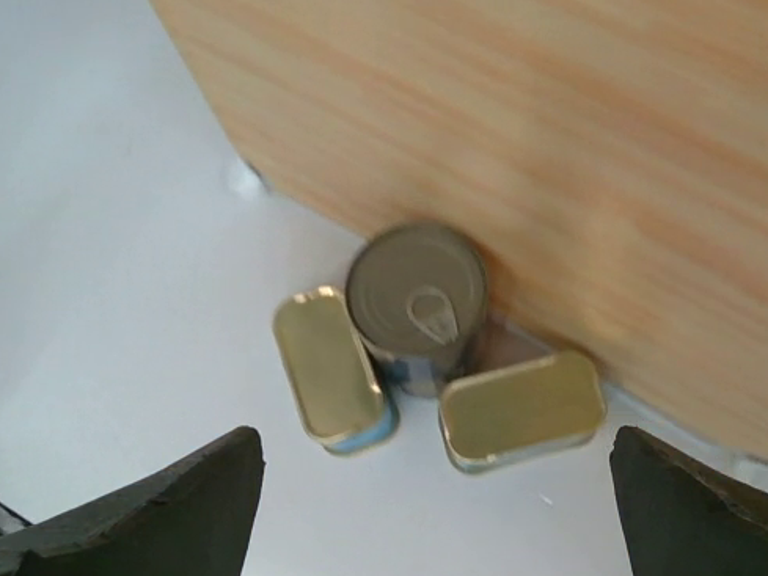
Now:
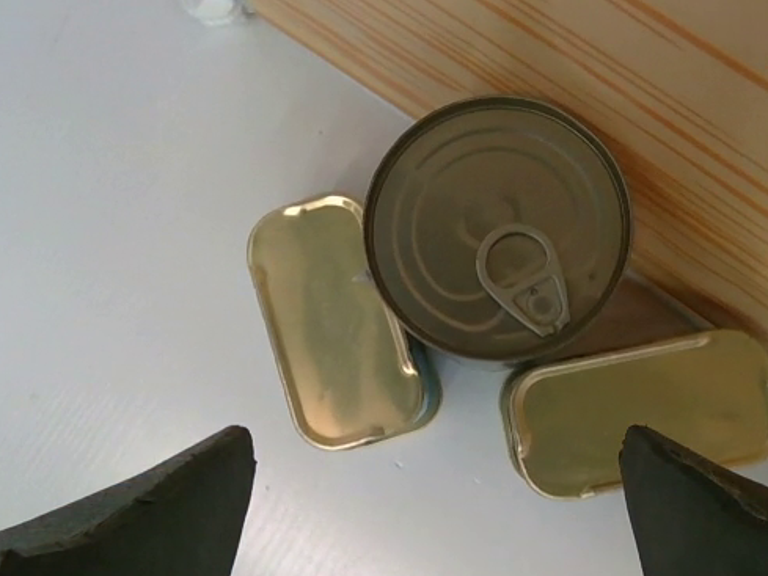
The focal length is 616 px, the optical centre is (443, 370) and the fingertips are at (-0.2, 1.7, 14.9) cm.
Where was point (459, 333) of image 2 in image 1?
[399, 345]
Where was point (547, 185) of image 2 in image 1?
[442, 267]
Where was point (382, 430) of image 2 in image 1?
[359, 426]
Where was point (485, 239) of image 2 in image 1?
[411, 296]
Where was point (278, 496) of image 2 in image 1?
[290, 484]
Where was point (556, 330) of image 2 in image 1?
[452, 341]
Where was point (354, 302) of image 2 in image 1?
[339, 350]
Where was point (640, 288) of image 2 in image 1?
[513, 334]
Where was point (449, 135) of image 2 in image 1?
[389, 246]
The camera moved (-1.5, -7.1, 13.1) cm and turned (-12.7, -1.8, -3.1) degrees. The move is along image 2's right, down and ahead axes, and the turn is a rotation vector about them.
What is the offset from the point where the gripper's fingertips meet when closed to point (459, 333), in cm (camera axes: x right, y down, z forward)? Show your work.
Match in image 1: (399, 345)
Lens distortion: small
With the camera's turn undone = (399, 345) rotated by (12.7, 1.8, 3.1) degrees = (423, 203)
Shift in y = 203 - 333 = -130 px
Pixels from centre = 203 - 370 = -167 px
Depth = (focal length × move down - pixels from centre × move ahead) / shift = (616 × (-7.1) - (-167) × 13.1) / (-130) = (-4373.6 - (-2187.7)) / (-130) = -2185.9 / (-130) = 16.8 cm
Right of the camera = (x - centre x) × depth / focal length = (459 - 443) × 16.8 / 616 = 0.4 cm
Down from the camera = (y - centre y) × depth / focal length = (333 - 370) × 16.8 / 616 = -1.0 cm
From the fingertips = (right, down, depth) - fingertips = (0.4, -1.0, 16.8) - (-0.2, 1.7, 14.9) = (0.6, -2.7, 1.9) cm
Between the fingers? no
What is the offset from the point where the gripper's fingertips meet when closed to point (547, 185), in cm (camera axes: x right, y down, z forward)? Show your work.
Match in image 1: (442, 267)
Lens distortion: small
With the camera's turn undone = (442, 267) rotated by (12.7, 1.8, 3.1) degrees = (472, 119)
Shift in x = 472 - 547 = -75 px
Pixels from centre = 472 - 443 = 29 px
Depth = (focal length × move right - pixels from centre × move ahead) / shift = (616 × (-1.5) - 29 × 13.1) / (-75) = (-924 - 379.9) / (-75) = -1303.9 / (-75) = 17.4 cm
Right of the camera = (x - centre x) × depth / focal length = (547 - 443) × 17.4 / 616 = 2.9 cm
Down from the camera = (y - centre y) × depth / focal length = (185 - 370) × 17.4 / 616 = -5.2 cm
From the fingertips = (right, down, depth) - fingertips = (2.9, -5.2, 17.4) - (-0.2, 1.7, 14.9) = (3.1, -6.9, 2.5) cm
Between the fingers? no
